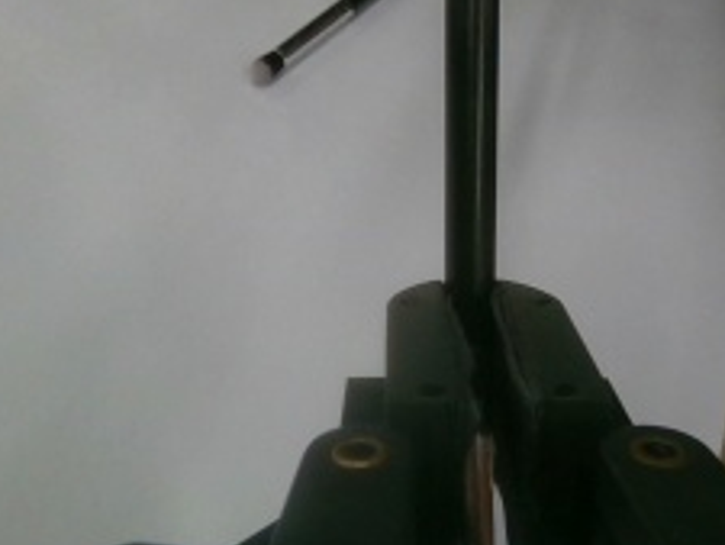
Measured from the camera, the spot at pixel (x=401, y=79) is 27.0 cm away.
The camera is separated from the long black brush seen at (x=468, y=104) by 8.0 cm.
In this photo, of the spot at pixel (x=597, y=404) and the spot at pixel (x=156, y=217), the more distant one is the spot at pixel (x=156, y=217).
